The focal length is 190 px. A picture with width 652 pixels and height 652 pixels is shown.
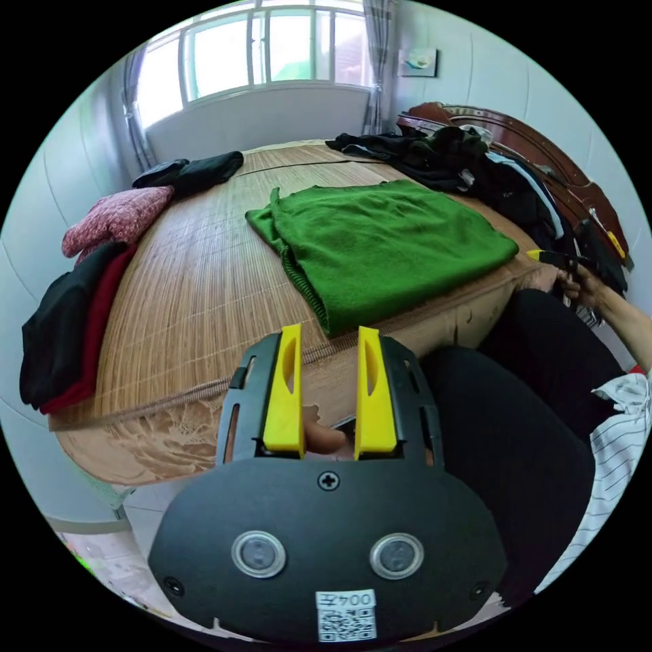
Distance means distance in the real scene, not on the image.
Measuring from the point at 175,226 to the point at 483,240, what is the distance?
1074 millimetres

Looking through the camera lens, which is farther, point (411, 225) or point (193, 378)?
point (411, 225)

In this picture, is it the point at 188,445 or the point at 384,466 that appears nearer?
the point at 384,466

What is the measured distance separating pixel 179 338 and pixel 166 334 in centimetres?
4.2

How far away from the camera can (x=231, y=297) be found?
0.332m

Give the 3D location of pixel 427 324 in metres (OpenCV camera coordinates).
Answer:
(0.178, -0.016, 0.323)

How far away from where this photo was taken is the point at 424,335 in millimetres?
329

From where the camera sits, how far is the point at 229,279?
0.356m

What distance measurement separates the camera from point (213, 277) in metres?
0.360

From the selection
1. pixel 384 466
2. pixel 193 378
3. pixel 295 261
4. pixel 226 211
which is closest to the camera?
pixel 384 466

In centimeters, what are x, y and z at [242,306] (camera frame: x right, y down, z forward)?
(-15.8, -4.8, 32.0)

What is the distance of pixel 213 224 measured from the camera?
48.3 cm

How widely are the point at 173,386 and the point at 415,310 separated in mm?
429

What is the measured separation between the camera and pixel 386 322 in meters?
0.303

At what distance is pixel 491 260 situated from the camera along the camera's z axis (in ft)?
1.275

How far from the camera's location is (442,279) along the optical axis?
333 mm

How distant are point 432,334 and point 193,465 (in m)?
0.566

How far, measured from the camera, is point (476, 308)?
0.362 metres

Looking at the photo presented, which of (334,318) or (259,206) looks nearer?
(334,318)

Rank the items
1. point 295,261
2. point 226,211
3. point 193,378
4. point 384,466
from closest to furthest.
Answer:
point 384,466
point 193,378
point 295,261
point 226,211

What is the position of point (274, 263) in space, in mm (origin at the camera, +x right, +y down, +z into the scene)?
(-119, -149, 380)

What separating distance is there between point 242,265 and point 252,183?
24.46 inches

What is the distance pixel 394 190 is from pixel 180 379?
0.835 m
